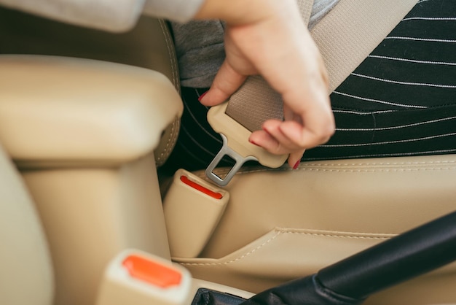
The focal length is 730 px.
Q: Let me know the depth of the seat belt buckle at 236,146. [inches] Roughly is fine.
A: 22
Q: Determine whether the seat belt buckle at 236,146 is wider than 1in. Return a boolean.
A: True
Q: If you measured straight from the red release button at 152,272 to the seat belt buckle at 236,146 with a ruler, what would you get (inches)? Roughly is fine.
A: 7
